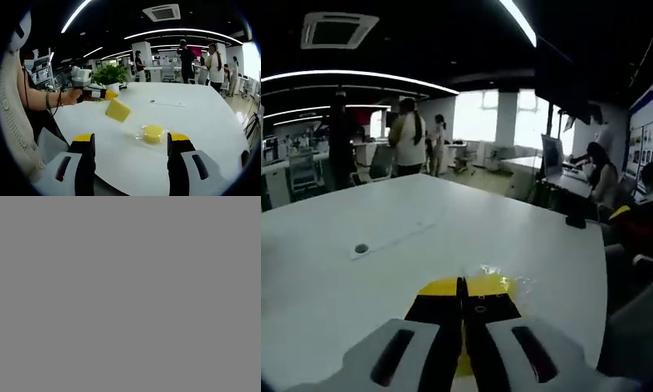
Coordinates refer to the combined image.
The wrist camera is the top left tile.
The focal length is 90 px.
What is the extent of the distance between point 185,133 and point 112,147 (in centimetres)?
33.0

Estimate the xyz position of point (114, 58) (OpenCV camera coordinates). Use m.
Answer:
(-1.142, -2.558, 5.277)

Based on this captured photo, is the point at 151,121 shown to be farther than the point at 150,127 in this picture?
Yes

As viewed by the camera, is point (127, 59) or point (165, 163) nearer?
point (165, 163)

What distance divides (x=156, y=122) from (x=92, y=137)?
0.389m

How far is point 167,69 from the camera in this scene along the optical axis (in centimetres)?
286.9

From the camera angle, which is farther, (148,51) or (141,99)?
(148,51)

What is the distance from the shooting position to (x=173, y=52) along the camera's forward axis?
4.894 m

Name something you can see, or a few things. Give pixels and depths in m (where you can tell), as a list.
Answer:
- white table [196,118]: 0.370 m
- round yellow block [153,133]: 0.313 m
- square yellow block [118,110]: 0.319 m
- potted plant [109,75]: 0.733 m
- crinkled clear wrapper [140,137]

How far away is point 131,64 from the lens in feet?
17.470

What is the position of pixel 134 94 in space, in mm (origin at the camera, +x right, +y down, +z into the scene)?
(32, -20, 853)

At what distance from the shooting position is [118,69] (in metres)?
0.835

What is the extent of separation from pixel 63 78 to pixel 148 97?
242.57 inches

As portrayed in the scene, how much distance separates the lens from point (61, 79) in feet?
14.284

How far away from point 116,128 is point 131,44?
19.287 feet

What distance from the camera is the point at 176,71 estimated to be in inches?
114.76

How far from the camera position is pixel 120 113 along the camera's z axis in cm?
32.1

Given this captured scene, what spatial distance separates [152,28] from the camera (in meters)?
2.942
